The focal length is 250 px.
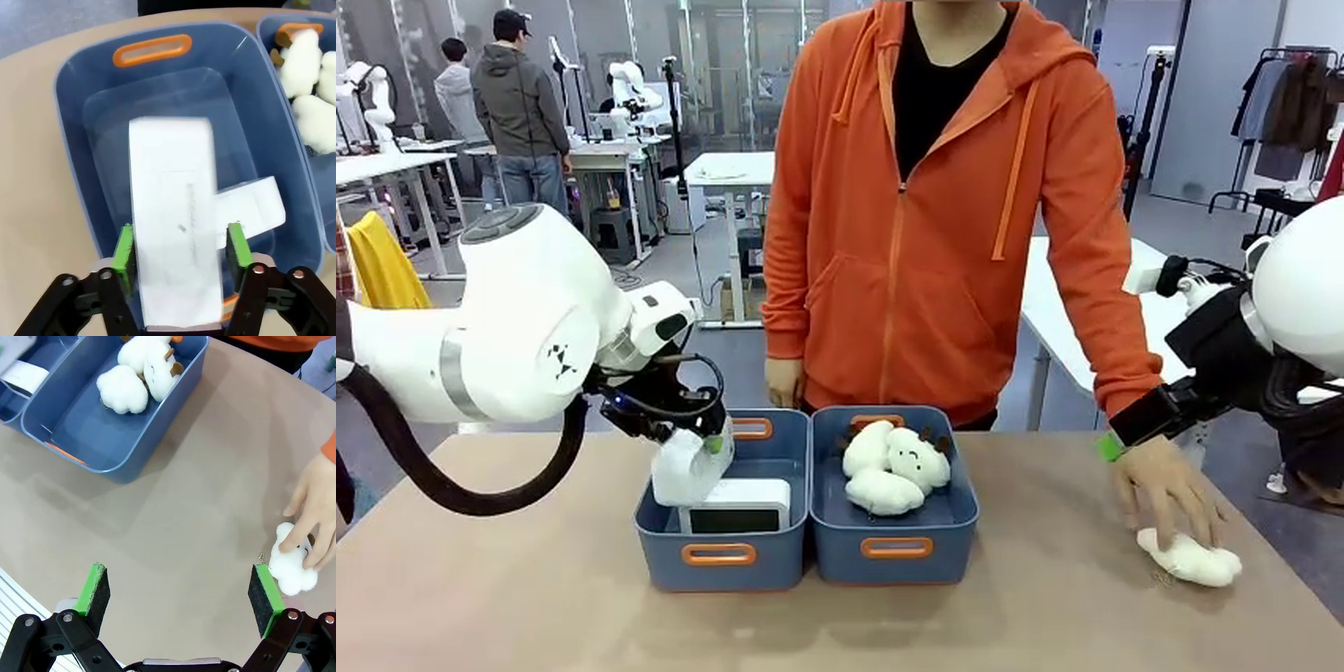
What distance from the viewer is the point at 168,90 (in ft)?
0.969

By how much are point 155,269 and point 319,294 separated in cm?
8.5

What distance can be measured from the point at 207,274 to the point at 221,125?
206mm

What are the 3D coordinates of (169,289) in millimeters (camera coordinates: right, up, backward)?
(0, -67, -129)

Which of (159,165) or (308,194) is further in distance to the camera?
(308,194)

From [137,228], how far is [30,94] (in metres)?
0.253

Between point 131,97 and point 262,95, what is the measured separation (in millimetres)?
147

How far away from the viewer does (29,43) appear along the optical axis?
3.796 ft

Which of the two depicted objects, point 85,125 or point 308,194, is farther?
point 85,125

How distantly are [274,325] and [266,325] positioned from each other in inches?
0.56

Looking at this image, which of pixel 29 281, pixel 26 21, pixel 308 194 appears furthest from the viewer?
pixel 26 21

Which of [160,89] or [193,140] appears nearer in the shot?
[193,140]

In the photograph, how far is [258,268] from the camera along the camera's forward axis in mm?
104

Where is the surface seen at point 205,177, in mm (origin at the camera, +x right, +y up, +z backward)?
(21, -5, -140)

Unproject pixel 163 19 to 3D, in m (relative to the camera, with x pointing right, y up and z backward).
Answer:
(-0.009, 0.208, -0.314)

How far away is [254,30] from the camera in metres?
0.331

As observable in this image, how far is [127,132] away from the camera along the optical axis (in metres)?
0.286

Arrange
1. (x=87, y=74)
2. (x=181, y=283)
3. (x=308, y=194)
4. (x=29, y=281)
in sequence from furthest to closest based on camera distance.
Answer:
1. (x=29, y=281)
2. (x=87, y=74)
3. (x=308, y=194)
4. (x=181, y=283)

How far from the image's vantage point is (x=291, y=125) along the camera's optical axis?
0.716 feet

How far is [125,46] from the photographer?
221mm

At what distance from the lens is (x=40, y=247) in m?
0.269

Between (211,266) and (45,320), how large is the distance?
91mm

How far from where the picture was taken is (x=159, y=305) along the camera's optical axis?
5.01 inches
